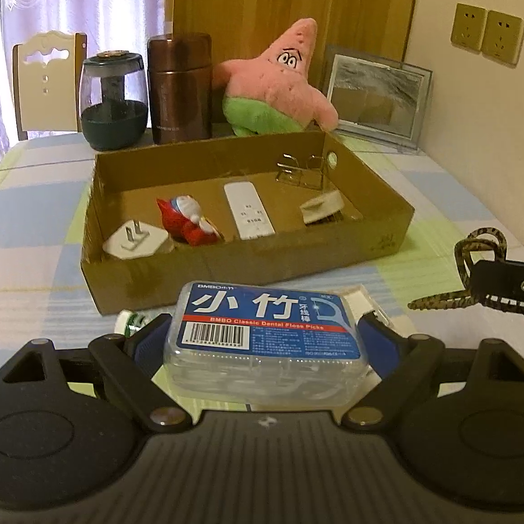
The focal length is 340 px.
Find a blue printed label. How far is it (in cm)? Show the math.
Position in the image: (224, 318)
Edge pixels: (184, 315), (353, 329)
Size in the image = √((353 - 184)² + (329 - 315)²) = 170 px
Physical size ≈ 7.0 cm
Depth = focal length · physical size / size in the image = 340 · 7.0 / 170 = 14.0 cm
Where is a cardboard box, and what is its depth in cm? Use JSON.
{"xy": [129, 179], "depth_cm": 42.0}
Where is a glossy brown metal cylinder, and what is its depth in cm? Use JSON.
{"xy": [179, 59], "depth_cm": 46.2}
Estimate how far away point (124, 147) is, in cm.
53.6
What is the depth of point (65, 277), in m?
0.303
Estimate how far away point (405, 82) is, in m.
0.576
